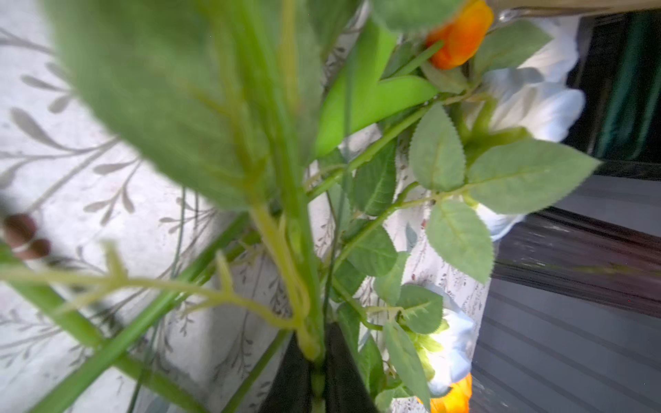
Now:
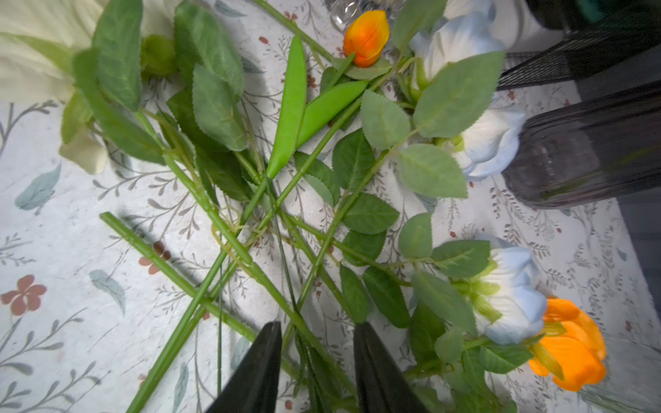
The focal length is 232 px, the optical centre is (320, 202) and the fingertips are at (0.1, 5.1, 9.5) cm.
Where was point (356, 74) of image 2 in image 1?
[429, 73]
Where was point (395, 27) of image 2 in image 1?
[483, 43]
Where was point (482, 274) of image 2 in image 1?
[434, 333]
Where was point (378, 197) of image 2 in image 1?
[385, 231]
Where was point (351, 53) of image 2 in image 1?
[439, 42]
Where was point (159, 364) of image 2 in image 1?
out of view
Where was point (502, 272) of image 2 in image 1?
[448, 334]
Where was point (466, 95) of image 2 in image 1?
[535, 181]
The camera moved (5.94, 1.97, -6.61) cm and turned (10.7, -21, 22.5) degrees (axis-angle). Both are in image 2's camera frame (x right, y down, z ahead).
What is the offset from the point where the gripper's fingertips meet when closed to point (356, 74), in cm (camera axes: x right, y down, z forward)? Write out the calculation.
Match in image 1: (429, 73)
Lens distortion: small
Without the rotation = (429, 73) rotated by (-10.7, 21, -22.5) degrees = (473, 52)
Shift in x = 473 - 356 = 117 px
Pixels from centre = 473 - 320 = 153 px
Depth = (focal length · move right - pixels from centre · move ahead) / shift = (232 · 5.94 - 153 · (-6.61)) / 117 = (1378.08 - (-1011.33)) / 117 = 2389.41 / 117 = 20.4 cm
Right of the camera ≈ 3.2 cm
Down from the camera ≈ -10.5 cm
Offset = (right, down, depth) - fingertips = (3.2, -10.5, 20.4) - (0.1, 5.1, 9.5) = (3.1, -15.6, 10.9) cm
Would the fingertips close on that exact spot? no
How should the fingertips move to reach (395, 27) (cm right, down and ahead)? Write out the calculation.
Match in image 1: (483, 43)
Lens distortion: small
Without the rotation = (483, 43) rotated by (-10.7, 21, -22.5) degrees = (522, -12)
Shift in x = 522 - 395 = 127 px
Pixels from centre = 522 - 320 = 202 px
Depth = (focal length · move right - pixels from centre · move ahead) / shift = (232 · 5.94 - 202 · (-6.61)) / 127 = (1378.08 - (-1335.22)) / 127 = 2713.3 / 127 = 21.4 cm
Right of the camera ≈ 7.0 cm
Down from the camera ≈ -15.1 cm
Offset = (right, down, depth) - fingertips = (7.0, -15.1, 21.4) - (0.1, 5.1, 9.5) = (6.9, -20.2, 11.9) cm
Would the fingertips close on that exact spot? no
